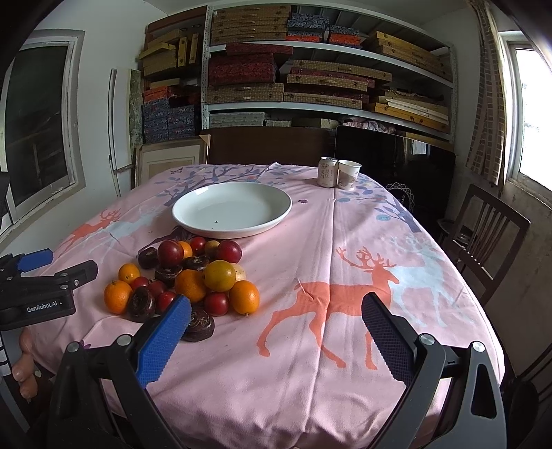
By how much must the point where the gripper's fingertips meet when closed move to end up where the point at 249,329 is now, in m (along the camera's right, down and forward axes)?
(-0.032, 0.066, 0.086)

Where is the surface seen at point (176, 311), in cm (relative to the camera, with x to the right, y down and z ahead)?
(-5.1, 3.9, 9.4)

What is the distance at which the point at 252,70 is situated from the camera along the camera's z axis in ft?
3.38

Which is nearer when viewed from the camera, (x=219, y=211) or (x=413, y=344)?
(x=413, y=344)

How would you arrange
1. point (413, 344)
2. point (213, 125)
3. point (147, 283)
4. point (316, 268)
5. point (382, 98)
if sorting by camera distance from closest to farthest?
point (413, 344)
point (147, 283)
point (316, 268)
point (382, 98)
point (213, 125)

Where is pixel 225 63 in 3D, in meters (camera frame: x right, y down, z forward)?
(-0.337, -1.107, 1.007)

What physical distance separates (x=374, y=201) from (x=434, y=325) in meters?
0.39

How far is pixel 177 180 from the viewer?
2.275 feet

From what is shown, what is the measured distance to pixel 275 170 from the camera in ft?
2.56

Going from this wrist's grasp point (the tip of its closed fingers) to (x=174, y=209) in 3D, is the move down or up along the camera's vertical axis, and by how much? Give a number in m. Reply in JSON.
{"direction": "up", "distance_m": 0.091}

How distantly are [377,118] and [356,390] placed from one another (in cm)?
155.1

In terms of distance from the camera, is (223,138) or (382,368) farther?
(223,138)

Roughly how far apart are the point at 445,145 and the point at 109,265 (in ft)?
6.37

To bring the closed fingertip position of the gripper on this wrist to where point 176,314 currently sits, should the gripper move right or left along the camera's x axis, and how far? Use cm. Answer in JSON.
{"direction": "left", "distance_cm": 5.2}

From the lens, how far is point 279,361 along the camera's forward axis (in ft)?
0.58

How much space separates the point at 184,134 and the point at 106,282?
1516 millimetres

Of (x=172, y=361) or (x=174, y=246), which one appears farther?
(x=174, y=246)

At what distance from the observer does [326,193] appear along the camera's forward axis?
0.60 m

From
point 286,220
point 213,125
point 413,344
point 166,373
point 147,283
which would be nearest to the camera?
point 413,344

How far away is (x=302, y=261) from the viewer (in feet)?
1.08

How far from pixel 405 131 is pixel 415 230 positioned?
130.4 centimetres

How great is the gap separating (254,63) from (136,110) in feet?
3.44

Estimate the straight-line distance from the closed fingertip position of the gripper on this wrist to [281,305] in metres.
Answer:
0.13

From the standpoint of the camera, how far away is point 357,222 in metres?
0.44

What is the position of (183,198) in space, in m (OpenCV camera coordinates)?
(-0.221, -0.088, 0.461)

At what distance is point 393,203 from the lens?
525mm

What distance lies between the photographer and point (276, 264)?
325mm
